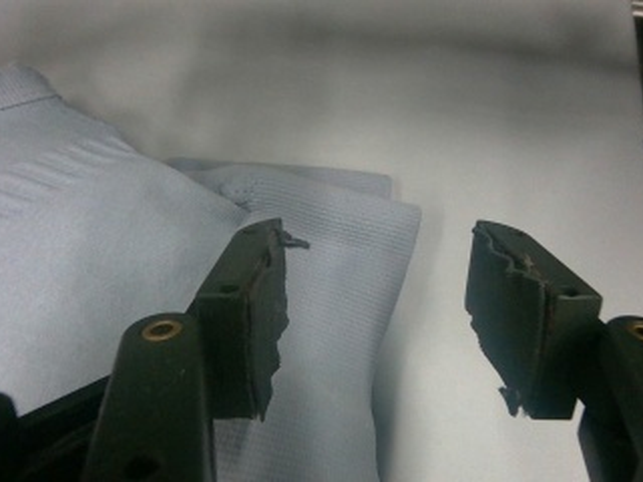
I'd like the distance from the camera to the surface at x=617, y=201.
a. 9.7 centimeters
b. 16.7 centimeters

b.

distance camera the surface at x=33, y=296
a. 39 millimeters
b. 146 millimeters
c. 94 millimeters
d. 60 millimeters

b.

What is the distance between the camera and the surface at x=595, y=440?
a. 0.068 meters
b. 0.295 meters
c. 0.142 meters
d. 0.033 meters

a.

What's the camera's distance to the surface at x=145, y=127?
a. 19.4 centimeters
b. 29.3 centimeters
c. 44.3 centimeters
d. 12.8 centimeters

a.

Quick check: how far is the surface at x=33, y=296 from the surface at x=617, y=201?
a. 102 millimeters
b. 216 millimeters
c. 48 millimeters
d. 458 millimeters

b.

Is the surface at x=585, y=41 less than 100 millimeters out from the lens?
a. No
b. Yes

a.

